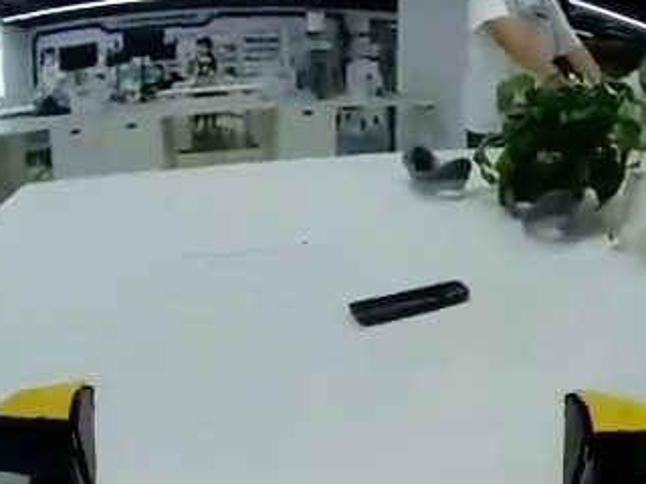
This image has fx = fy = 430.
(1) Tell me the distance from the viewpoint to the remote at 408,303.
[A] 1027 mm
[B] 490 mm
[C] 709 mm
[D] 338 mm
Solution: B
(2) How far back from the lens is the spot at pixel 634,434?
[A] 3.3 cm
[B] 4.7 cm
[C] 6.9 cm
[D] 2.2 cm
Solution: C
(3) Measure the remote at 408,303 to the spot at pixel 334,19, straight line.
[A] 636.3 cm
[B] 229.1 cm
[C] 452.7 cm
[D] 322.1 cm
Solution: C
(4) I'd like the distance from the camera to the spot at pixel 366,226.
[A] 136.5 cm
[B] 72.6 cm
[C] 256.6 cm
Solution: B
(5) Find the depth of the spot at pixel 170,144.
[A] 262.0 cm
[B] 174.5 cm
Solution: A
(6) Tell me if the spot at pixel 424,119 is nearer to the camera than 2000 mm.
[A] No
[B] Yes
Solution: A
